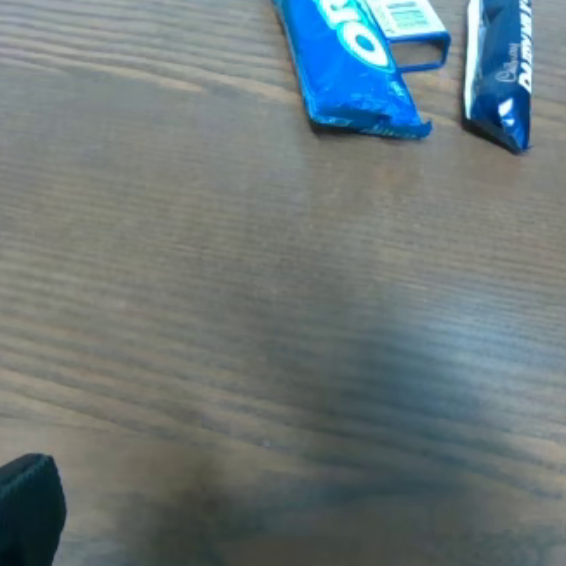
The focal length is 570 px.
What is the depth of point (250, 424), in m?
0.199
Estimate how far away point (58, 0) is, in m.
0.334
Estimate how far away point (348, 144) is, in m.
0.276
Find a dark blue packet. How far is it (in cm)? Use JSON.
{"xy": [353, 85], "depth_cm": 25.3}
